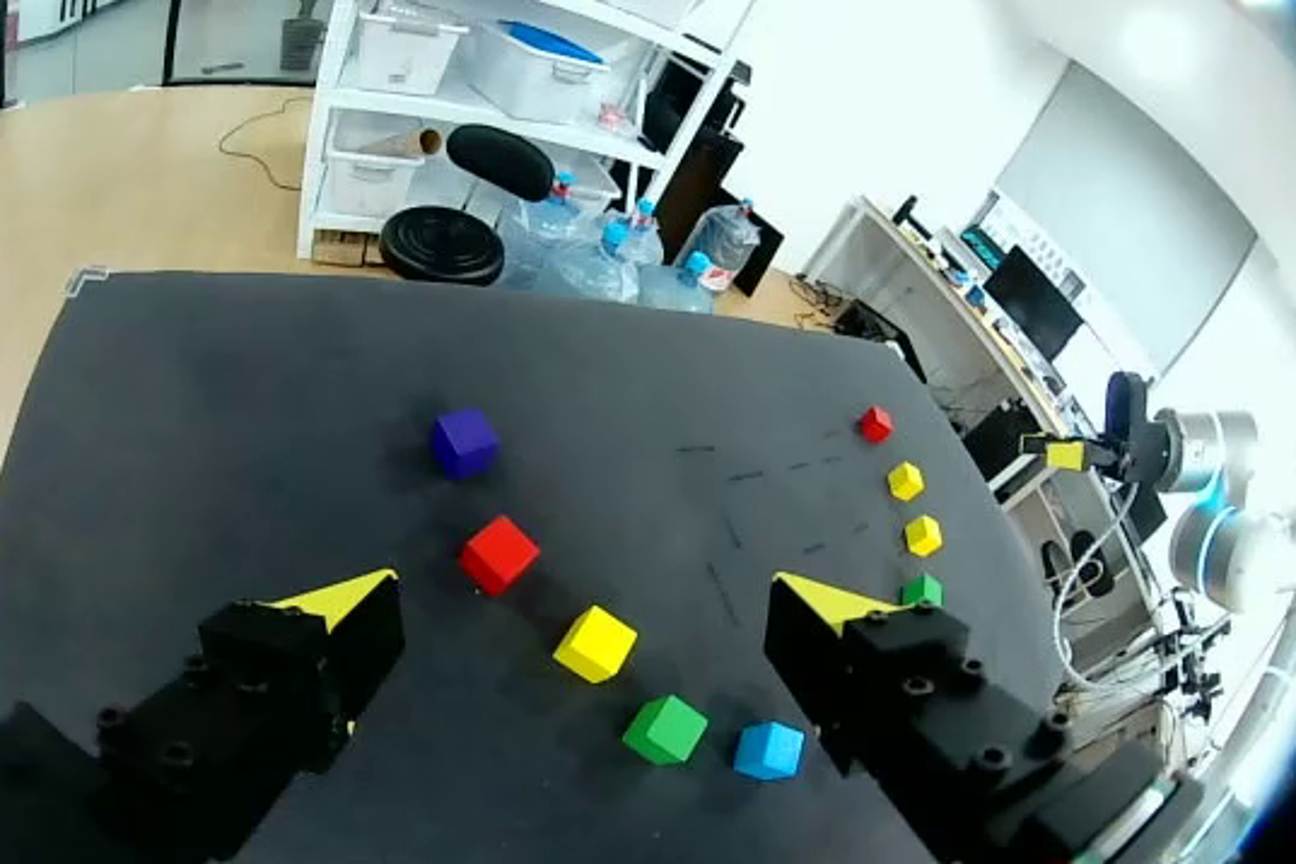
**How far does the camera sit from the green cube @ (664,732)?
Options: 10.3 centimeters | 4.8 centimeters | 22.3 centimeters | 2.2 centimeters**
22.3 centimeters

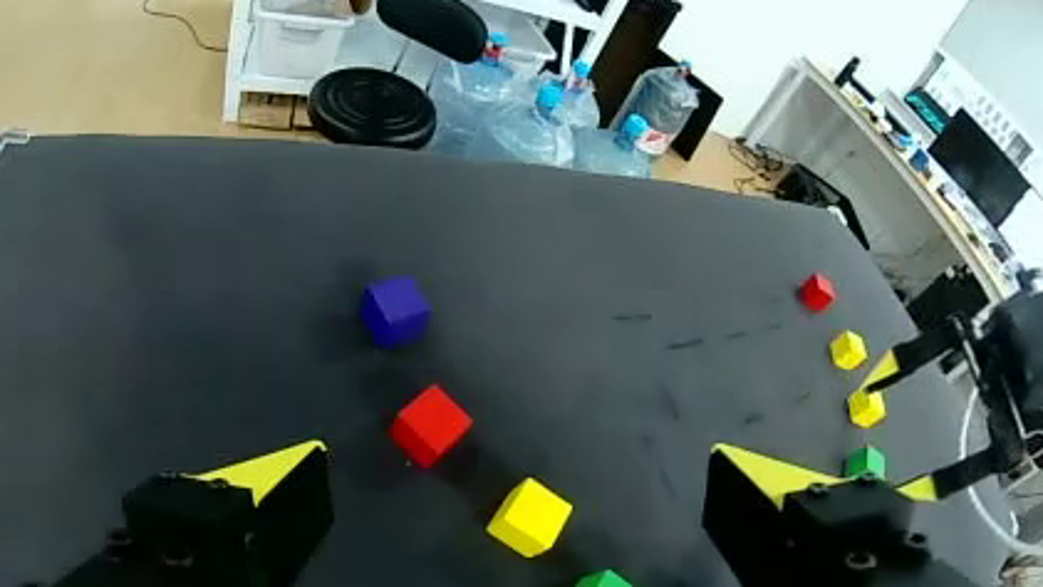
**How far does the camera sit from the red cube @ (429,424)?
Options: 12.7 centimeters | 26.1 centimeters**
26.1 centimeters

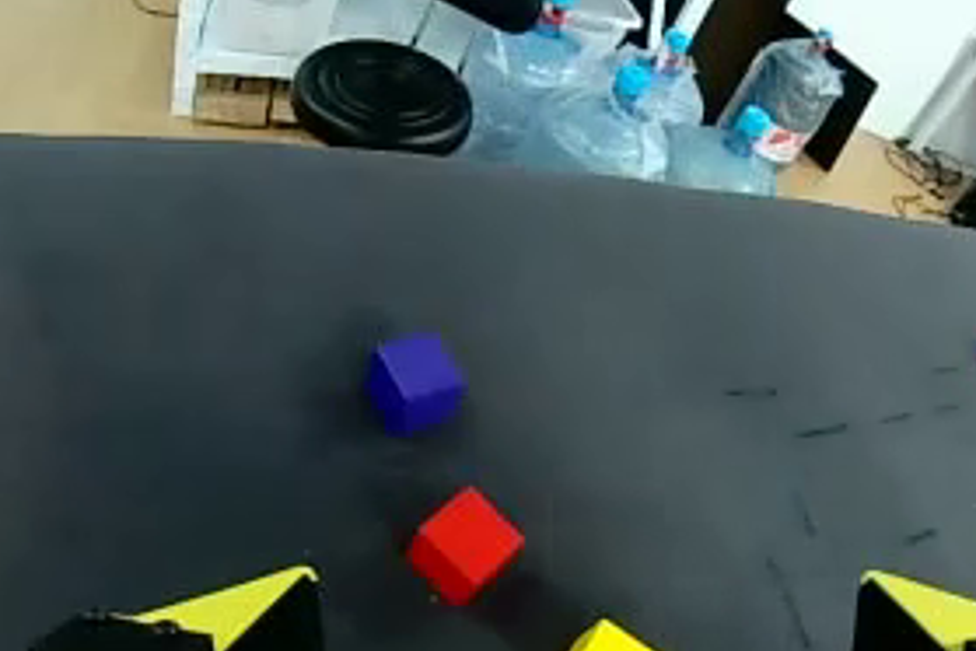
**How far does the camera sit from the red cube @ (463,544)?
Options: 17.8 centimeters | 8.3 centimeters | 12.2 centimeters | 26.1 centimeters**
26.1 centimeters

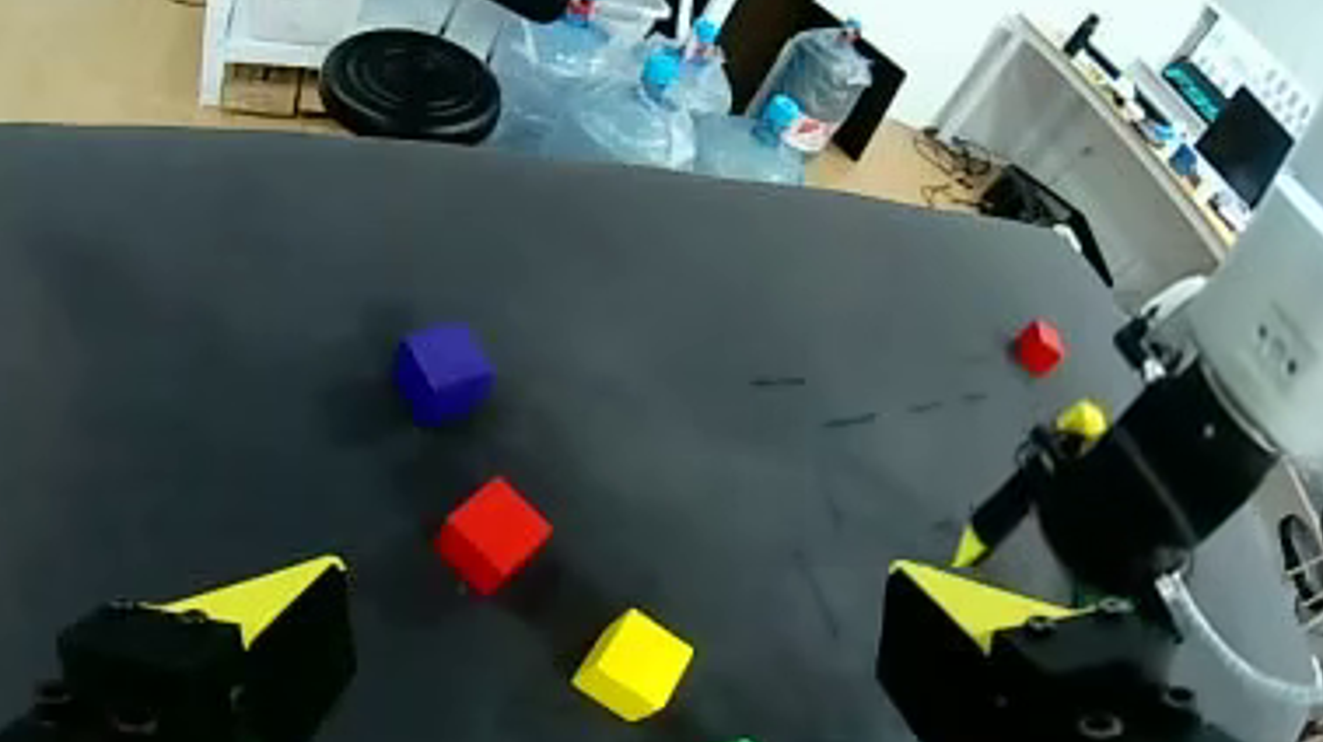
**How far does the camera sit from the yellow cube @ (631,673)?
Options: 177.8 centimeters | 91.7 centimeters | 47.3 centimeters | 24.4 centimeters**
24.4 centimeters

